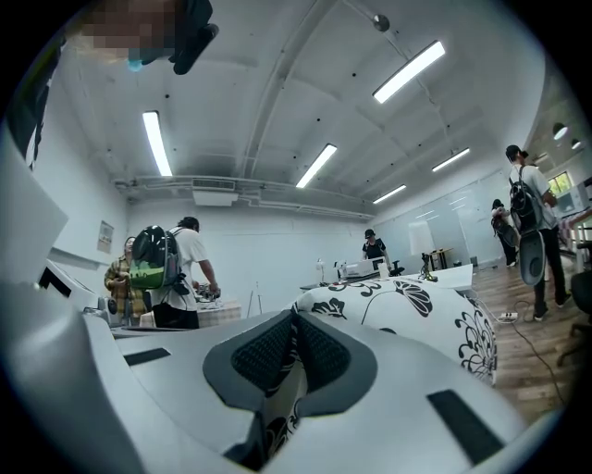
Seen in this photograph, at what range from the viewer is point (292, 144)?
250.9 cm

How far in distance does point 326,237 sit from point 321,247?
37.0 centimetres

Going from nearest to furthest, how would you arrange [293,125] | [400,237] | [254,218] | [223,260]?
[293,125], [223,260], [254,218], [400,237]

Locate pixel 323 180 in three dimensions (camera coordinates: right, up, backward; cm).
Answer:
(73.8, 169.9, -367.3)

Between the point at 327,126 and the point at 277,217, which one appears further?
the point at 277,217

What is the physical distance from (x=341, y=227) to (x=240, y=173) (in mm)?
3390

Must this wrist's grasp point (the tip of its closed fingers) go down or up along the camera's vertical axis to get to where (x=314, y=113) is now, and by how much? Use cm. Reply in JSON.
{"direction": "up", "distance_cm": 222.7}

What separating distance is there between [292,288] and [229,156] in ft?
11.037

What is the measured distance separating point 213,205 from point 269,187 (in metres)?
1.438

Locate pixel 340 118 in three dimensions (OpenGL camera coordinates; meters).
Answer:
(0.786, 2.196, -1.955)

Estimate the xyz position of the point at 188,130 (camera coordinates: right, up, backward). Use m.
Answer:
(-1.864, 1.889, -1.655)

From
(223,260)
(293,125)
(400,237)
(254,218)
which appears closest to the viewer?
(293,125)

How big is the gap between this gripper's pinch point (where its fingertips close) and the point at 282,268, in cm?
341.9

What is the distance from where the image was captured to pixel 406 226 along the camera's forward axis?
159.84 inches

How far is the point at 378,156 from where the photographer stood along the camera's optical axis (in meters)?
2.884

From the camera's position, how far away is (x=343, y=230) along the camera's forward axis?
14.620 ft

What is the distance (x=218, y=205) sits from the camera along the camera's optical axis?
3.045 metres

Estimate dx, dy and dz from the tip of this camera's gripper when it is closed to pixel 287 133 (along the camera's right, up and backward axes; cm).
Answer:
(-17.3, 206.4, -213.2)

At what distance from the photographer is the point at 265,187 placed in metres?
3.226

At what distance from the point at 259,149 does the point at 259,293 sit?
3128mm

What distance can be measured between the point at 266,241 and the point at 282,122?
258.8 centimetres

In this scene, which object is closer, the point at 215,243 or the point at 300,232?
the point at 215,243

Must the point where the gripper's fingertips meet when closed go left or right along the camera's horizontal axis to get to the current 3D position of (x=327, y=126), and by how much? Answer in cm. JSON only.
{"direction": "right", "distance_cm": 58.3}

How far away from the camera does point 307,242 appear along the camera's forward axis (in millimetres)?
3874

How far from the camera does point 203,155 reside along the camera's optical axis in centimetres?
227.5

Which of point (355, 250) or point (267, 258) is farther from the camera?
point (355, 250)

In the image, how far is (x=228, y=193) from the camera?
2727mm
